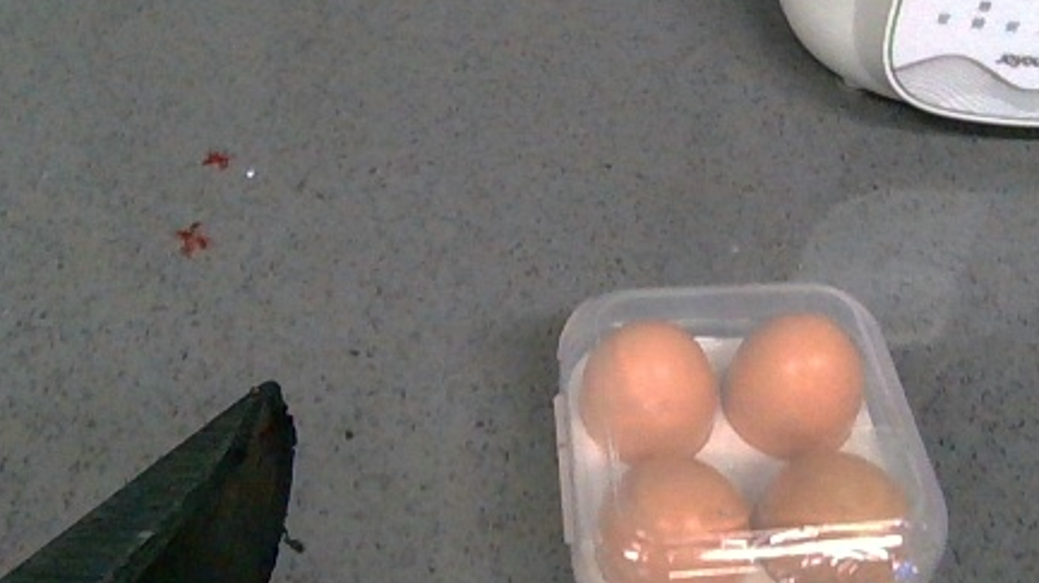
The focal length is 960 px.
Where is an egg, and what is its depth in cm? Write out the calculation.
Position in the image: (797, 373)
Edge pixels: (725, 385), (862, 385)
Apparent span = 862 - 725 = 137 px
Actual span: about 4.2 cm
Distance from the camera = focal length * actual span / apparent span = 960 * 4.2 / 137 = 29.4 cm
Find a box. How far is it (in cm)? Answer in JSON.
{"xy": [670, 581], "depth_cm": 24.7}
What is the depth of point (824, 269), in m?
0.410
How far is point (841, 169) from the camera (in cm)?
46.2
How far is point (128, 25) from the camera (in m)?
0.503
